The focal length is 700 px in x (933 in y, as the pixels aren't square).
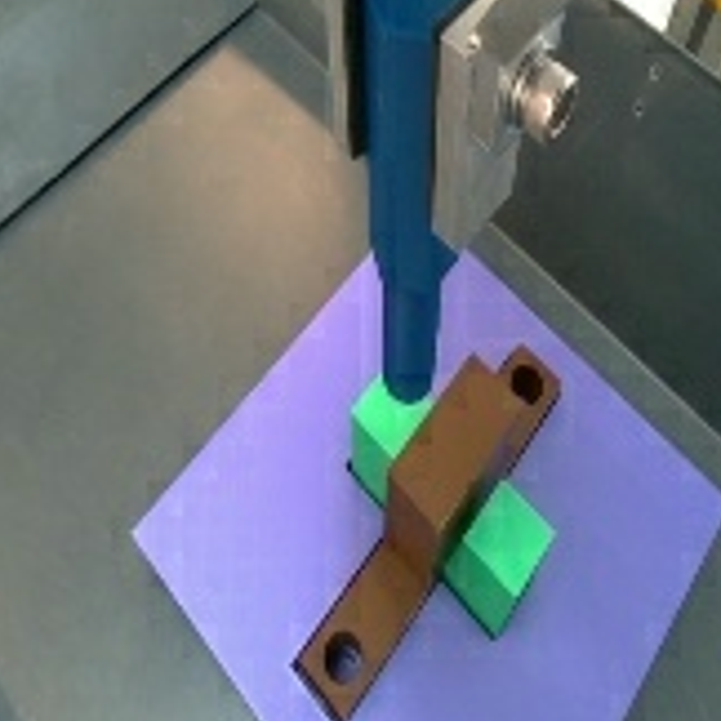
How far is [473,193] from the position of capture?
134mm

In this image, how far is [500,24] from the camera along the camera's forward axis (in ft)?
0.358

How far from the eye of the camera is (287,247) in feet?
1.653

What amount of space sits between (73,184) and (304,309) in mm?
198

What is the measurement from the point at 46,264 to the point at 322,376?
231mm

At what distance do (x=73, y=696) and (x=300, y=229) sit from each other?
10.49 inches

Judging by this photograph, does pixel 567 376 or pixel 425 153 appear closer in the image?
pixel 425 153

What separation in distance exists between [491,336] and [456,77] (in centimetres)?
30.6

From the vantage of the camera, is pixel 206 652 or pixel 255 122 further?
pixel 255 122

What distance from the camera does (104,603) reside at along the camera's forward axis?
41.5 centimetres

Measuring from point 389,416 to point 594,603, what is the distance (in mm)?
131

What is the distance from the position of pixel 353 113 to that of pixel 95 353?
0.377 m

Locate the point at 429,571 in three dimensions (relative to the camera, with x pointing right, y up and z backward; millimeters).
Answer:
(33, -74, -332)

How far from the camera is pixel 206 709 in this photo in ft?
1.292

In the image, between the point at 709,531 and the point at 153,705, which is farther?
the point at 153,705

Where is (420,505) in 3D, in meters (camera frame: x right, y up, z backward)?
(0.025, -0.045, -0.295)

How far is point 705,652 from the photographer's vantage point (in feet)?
1.317

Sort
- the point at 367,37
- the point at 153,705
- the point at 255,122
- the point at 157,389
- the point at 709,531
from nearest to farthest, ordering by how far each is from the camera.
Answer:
the point at 367,37
the point at 709,531
the point at 153,705
the point at 157,389
the point at 255,122

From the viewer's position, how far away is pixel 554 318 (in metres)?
0.482

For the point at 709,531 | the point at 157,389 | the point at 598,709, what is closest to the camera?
the point at 598,709

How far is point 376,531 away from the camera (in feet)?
1.222

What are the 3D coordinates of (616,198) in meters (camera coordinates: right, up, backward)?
(0.164, 0.078, -0.435)

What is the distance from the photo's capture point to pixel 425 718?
0.340 m
